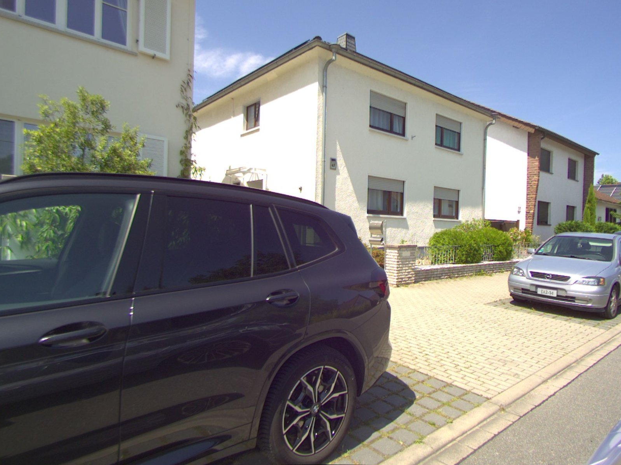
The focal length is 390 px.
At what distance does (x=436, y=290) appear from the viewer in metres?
8.43

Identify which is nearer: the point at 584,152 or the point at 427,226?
the point at 427,226

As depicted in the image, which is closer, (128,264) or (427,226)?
(128,264)

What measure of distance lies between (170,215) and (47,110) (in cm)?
546

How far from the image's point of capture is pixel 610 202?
29.5 m

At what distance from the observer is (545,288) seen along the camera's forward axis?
22.1 feet

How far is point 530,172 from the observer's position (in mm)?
20054

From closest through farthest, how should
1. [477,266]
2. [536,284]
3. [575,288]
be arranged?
[575,288] < [536,284] < [477,266]

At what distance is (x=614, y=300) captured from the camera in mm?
6392

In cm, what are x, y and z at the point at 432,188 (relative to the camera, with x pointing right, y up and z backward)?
(481, 167, -1493)

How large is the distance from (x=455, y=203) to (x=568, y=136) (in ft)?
34.6

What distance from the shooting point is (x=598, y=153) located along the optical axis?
25304 mm

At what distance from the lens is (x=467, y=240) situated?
10970 mm

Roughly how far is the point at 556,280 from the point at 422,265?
449 centimetres

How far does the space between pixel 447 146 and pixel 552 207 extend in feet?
37.1

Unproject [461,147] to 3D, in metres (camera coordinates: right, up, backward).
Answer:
(6.46, 3.51, -16.23)

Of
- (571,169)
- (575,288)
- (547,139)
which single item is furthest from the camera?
(571,169)

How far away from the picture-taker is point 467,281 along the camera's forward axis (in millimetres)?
9952

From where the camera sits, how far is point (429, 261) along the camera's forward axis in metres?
9.93

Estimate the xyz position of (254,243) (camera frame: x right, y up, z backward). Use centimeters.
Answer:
(-32, -6, -226)

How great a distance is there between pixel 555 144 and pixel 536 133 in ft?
10.9

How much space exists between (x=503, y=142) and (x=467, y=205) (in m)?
7.10
